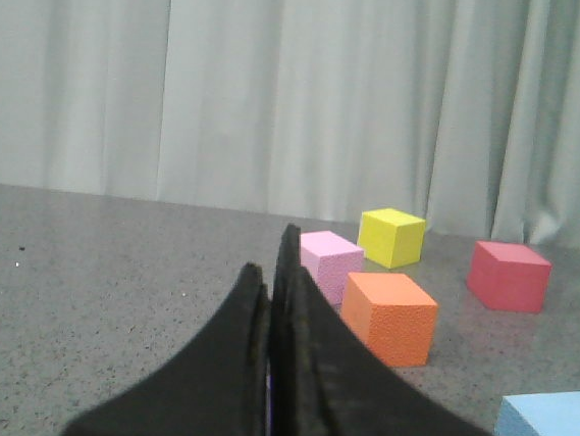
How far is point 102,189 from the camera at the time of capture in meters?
0.818

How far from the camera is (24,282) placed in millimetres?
507

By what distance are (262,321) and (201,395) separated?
3.7 cm

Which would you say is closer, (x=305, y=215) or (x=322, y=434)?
(x=322, y=434)

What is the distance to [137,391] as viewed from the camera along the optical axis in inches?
2.64

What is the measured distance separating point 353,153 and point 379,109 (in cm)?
7.9

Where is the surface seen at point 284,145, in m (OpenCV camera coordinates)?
(-0.008, -0.116, 0.795)

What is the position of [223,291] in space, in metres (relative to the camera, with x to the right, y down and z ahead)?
(-0.071, 0.078, 0.539)

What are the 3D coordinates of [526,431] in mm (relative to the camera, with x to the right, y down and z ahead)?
(136, 122, 301)

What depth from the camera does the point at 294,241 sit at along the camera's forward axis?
0.416 feet

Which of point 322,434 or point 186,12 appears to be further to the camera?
point 186,12

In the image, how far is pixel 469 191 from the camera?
806 millimetres

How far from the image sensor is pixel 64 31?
2.470 ft

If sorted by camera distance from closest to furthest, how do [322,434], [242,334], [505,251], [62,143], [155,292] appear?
[322,434] < [242,334] < [155,292] < [505,251] < [62,143]

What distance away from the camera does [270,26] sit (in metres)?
0.745

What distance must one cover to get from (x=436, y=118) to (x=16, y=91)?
26.12 inches

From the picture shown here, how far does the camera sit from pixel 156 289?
525 millimetres

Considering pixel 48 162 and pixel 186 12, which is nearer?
pixel 186 12

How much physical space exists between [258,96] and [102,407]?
741 millimetres

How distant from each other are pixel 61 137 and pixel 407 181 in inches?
22.07

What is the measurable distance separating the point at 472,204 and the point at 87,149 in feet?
2.059

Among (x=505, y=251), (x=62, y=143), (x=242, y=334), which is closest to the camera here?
(x=242, y=334)

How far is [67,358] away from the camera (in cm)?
39.9
